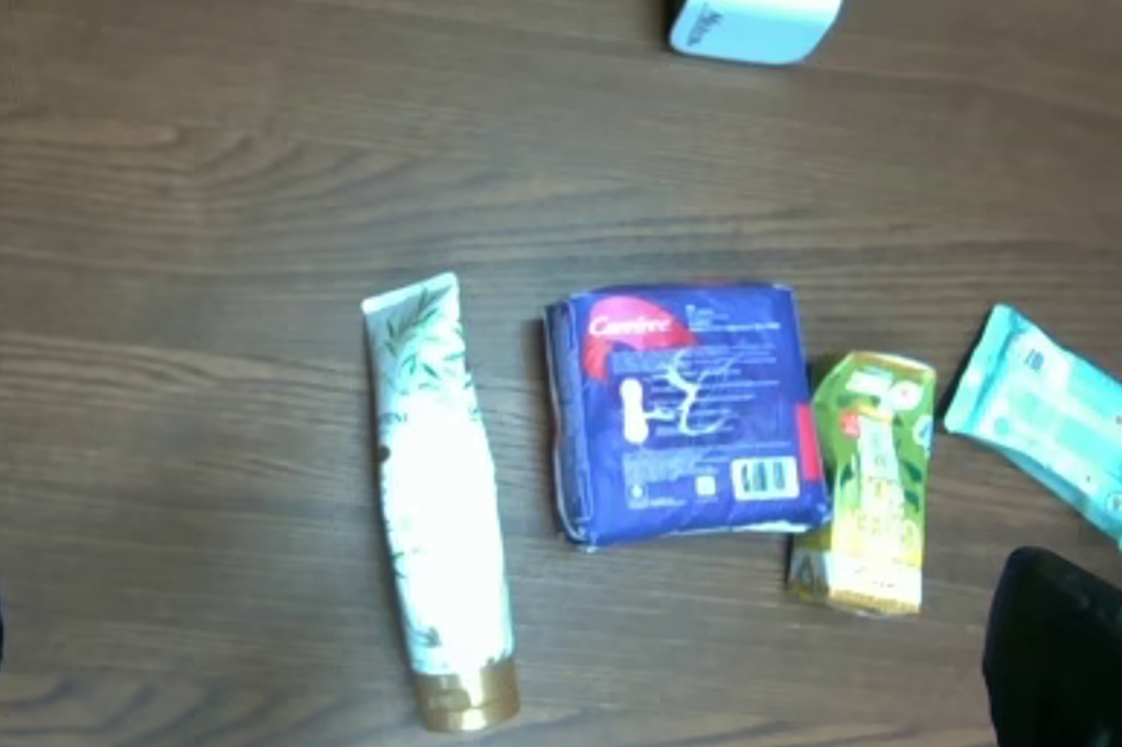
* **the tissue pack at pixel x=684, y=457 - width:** 12.5 cm.
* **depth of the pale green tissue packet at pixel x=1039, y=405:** 54.4 cm.
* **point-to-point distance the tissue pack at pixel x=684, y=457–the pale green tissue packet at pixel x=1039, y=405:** 24.3 cm.
